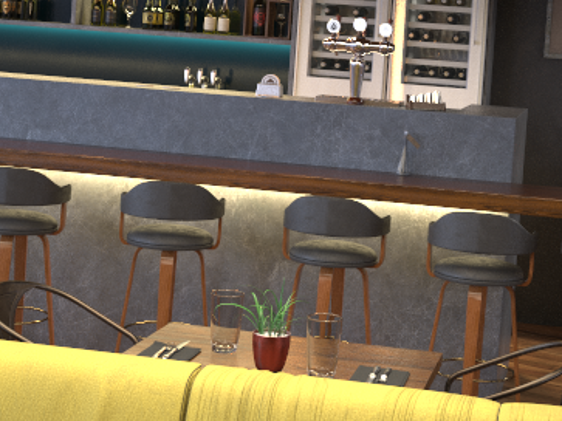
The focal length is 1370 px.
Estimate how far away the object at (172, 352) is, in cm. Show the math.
Edge pixels: (144, 348), (200, 353)
True span ~ 16.6 cm
Span in pixels = sqrt((200 - 144)**2 + (353 - 348)**2) = 56 px
Depth = focal length * true span / span in pixels = 1370 * 16.6 / 56 = 406.1 cm
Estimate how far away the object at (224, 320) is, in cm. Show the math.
Edge pixels: (227, 288), (224, 353)
True span ~ 19.6 cm
Span in pixels = sqrt((227 - 224)**2 + (353 - 288)**2) = 65 px
Depth = focal length * true span / span in pixels = 1370 * 19.6 / 65 = 413.1 cm
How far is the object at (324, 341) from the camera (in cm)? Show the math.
Edge pixels: (324, 312), (323, 377)
True span ~ 18.6 cm
Span in pixels = sqrt((324 - 323)**2 + (377 - 312)**2) = 65 px
Depth = focal length * true span / span in pixels = 1370 * 18.6 / 65 = 392.0 cm
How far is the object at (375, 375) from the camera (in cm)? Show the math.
Edge pixels: (353, 372), (407, 379)
True span ~ 15.8 cm
Span in pixels = sqrt((407 - 353)**2 + (379 - 372)**2) = 54 px
Depth = focal length * true span / span in pixels = 1370 * 15.8 / 54 = 400.9 cm
